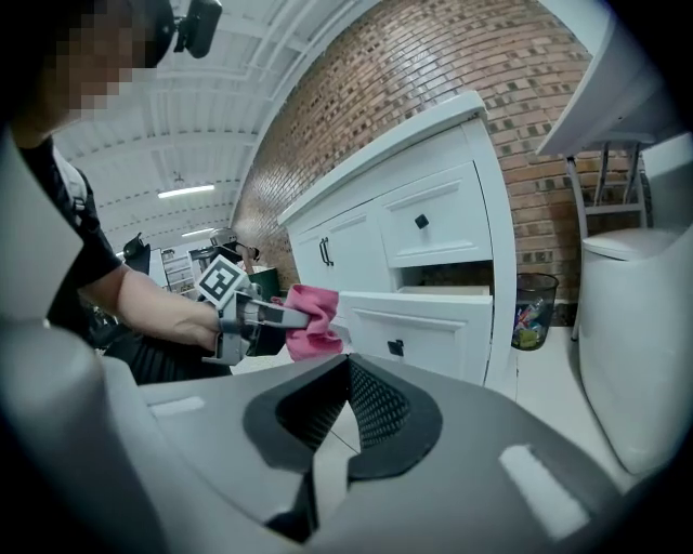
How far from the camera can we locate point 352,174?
0.48m

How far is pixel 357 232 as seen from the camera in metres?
0.56

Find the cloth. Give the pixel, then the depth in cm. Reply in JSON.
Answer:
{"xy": [312, 319], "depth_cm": 24.0}

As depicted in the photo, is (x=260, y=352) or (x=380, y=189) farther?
(x=380, y=189)

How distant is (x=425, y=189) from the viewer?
1.189ft

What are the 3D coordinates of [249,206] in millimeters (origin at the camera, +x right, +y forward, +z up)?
(-2022, 2898, 1411)

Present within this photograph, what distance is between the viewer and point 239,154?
94.68 inches

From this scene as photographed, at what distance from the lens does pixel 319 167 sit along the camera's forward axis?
1255mm

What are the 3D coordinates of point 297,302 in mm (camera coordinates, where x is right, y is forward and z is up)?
(-79, 243, -42)

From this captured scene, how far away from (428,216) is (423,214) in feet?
0.06

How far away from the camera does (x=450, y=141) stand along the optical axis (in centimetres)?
27.8

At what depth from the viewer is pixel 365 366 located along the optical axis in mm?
88

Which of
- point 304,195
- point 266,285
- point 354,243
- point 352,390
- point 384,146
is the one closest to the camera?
point 352,390

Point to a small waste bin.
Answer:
(531, 310)

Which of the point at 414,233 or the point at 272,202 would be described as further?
the point at 272,202

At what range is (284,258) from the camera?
223.8 centimetres

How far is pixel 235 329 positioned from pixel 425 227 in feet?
1.49

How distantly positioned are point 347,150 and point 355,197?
0.81 meters

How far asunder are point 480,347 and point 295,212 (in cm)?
83.6
